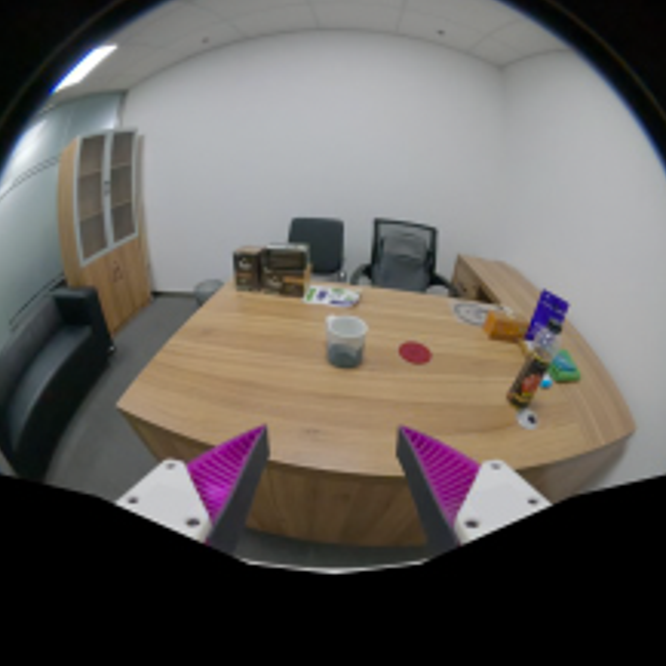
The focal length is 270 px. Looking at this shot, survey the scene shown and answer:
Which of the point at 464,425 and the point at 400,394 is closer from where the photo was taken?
the point at 464,425

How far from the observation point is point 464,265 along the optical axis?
1.492m

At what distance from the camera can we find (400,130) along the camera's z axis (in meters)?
1.480

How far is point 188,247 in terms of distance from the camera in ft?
7.042

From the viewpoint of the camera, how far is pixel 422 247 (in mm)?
1477

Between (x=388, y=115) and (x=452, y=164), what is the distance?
1.994 feet

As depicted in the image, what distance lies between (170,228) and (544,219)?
9.885 ft

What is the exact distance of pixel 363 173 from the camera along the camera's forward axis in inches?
67.41

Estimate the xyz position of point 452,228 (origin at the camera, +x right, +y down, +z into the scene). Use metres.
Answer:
(0.943, -0.823, 1.853)

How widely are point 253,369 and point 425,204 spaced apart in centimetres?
181.7

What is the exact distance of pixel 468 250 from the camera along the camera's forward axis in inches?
75.83

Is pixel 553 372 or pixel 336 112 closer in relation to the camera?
pixel 553 372

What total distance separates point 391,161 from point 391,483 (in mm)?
1975

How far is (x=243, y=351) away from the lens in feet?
2.160

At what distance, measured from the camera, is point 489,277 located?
1291 millimetres

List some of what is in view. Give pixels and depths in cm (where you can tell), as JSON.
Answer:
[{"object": "clear cup", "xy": [348, 342]}, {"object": "wide wooden tabletop", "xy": [268, 372], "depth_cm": 60.1}]

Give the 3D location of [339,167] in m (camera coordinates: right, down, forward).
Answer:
(0.042, -1.216, 1.701)

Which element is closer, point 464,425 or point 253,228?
point 464,425
